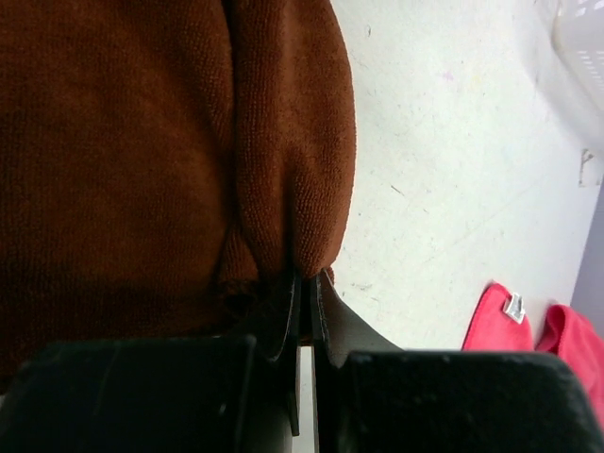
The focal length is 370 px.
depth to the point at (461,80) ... 24.0 cm
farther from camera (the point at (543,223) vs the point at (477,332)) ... the point at (543,223)
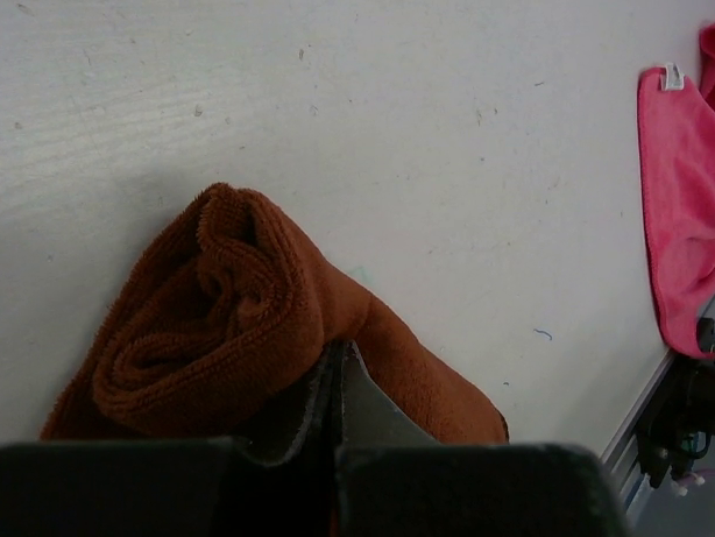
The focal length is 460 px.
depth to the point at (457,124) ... 21.1 cm
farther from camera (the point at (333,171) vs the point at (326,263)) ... the point at (333,171)
